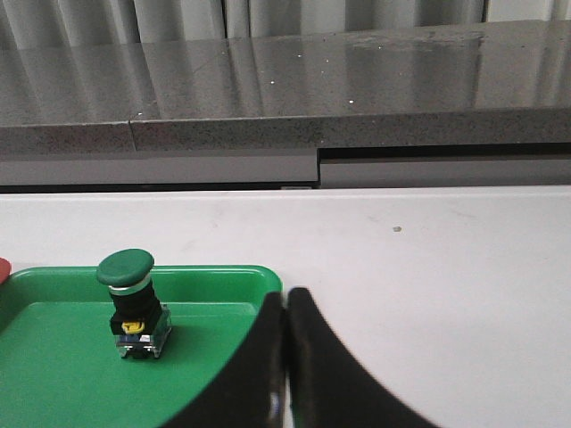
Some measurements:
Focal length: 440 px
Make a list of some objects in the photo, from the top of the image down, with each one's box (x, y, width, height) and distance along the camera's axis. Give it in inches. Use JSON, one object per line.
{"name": "black bottle with green cap", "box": [96, 249, 74, 109], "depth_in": 12.1}
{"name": "green tray", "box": [0, 266, 281, 162], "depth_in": 13.1}

